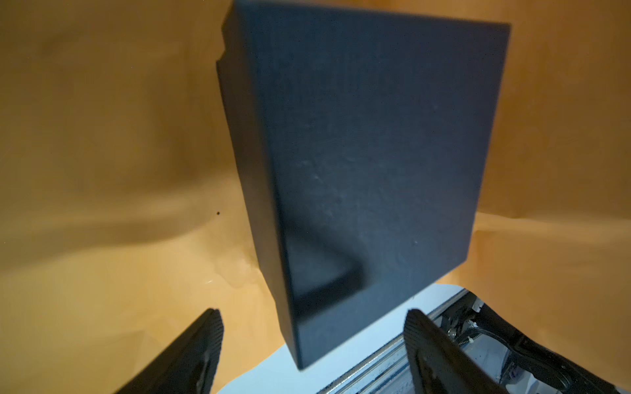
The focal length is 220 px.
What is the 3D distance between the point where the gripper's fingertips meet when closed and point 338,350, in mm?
182

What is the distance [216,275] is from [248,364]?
89 mm

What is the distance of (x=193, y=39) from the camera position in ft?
0.350

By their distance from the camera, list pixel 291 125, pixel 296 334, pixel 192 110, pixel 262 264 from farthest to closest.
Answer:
pixel 262 264
pixel 192 110
pixel 296 334
pixel 291 125

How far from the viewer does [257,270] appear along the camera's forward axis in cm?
15.9

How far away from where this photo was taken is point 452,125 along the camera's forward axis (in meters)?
0.103

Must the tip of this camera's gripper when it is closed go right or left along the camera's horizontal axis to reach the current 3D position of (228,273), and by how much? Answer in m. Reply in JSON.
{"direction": "left", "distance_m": 0.058}

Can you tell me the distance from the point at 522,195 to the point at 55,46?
247mm

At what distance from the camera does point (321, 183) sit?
0.252 ft

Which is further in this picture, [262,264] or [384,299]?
[262,264]

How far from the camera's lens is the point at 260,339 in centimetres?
17.9

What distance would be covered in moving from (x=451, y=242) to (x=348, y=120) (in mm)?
103

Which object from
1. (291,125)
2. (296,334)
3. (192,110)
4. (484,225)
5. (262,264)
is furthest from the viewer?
(484,225)

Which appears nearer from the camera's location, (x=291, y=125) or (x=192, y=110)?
(x=291, y=125)

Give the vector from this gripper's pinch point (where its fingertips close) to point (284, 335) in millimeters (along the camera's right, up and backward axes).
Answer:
(-14, -13, -14)

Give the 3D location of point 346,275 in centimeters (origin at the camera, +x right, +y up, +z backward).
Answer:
(1.4, -3.2, -9.6)

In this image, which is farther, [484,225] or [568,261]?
[484,225]

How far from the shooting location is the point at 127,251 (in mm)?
117

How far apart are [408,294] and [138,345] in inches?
6.50

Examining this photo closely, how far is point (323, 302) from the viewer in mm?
93

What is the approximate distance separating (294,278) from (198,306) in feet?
0.334

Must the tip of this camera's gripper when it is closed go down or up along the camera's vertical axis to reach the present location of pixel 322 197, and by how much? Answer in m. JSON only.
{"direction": "up", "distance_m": 0.050}

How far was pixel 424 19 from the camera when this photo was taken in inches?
3.10

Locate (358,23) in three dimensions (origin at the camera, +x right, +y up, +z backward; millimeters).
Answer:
(13, 50, -68)

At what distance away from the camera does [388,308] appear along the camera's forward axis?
0.119 metres

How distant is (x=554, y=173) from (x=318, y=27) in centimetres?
15.3

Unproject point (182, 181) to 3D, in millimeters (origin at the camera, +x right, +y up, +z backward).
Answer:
(-73, 8, -121)
